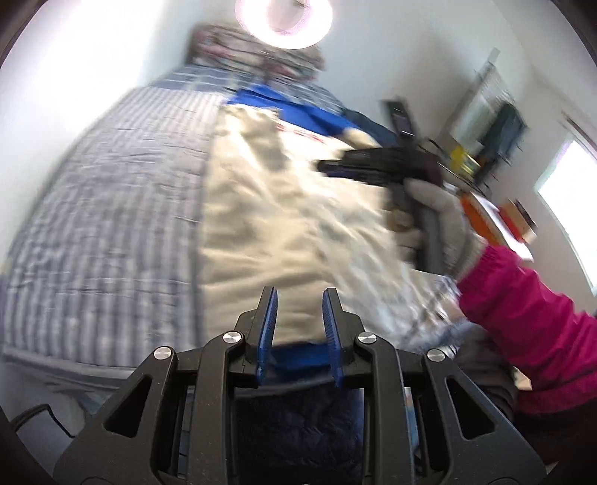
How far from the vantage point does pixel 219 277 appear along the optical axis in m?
0.216

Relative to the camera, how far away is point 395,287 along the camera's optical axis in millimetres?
323

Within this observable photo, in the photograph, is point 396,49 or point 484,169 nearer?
point 396,49

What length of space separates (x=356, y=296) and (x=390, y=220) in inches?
4.06

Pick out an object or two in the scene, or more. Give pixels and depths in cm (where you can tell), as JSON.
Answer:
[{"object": "window", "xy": [567, 201]}, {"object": "blue-and-white striped cover", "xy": [112, 209], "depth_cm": 22.3}]

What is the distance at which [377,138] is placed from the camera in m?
0.673

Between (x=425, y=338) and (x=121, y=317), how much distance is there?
38.2 centimetres

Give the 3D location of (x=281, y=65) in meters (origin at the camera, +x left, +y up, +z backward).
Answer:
(0.105, 0.972, -1.043)

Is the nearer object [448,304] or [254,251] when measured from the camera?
[254,251]

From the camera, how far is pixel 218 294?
20.6 cm

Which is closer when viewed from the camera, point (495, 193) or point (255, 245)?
point (255, 245)

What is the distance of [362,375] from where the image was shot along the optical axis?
0.204ft

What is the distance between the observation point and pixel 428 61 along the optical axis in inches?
56.88

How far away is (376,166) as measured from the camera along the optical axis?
22.7 cm

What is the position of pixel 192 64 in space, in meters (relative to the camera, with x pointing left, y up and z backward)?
(0.582, 0.933, -0.893)

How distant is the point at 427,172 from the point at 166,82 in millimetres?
906

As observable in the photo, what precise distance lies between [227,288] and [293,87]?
127.1cm

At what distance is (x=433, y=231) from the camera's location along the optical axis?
0.715 ft
